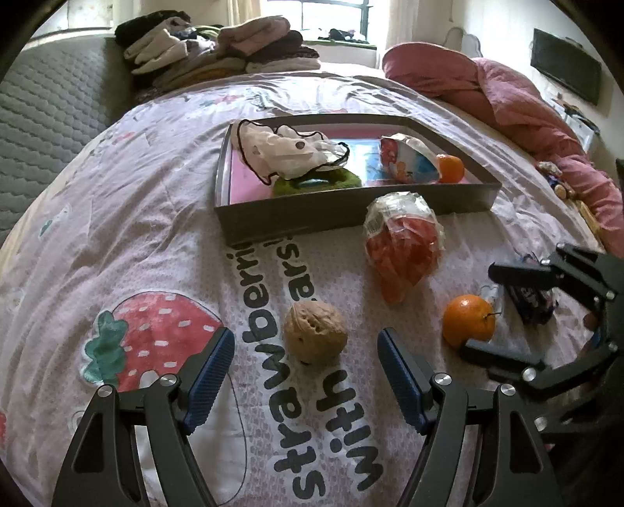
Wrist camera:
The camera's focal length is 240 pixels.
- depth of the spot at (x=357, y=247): 0.178 metres
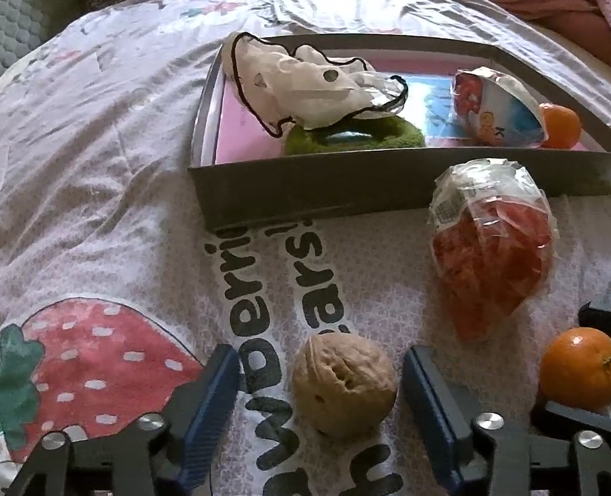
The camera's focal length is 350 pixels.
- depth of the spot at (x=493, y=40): 0.411 metres
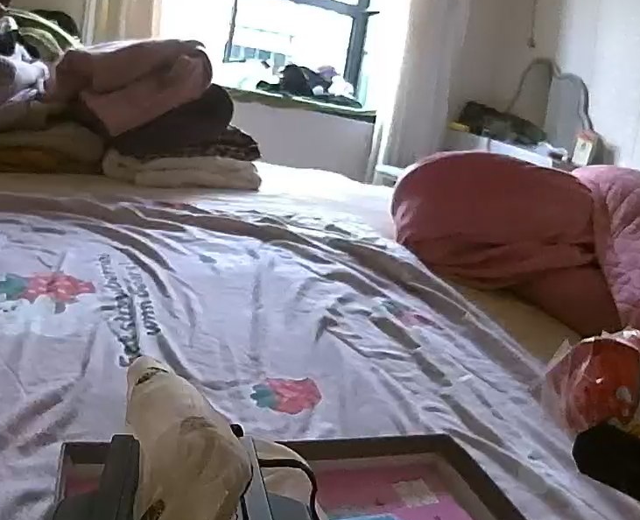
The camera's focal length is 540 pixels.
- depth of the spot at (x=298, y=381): 0.508 metres
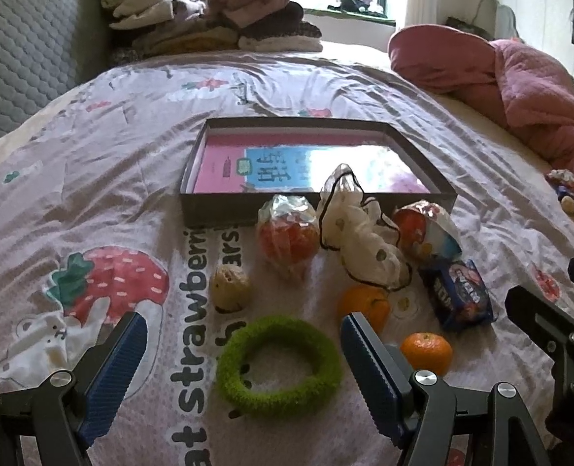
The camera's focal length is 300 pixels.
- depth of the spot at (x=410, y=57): 0.835 metres
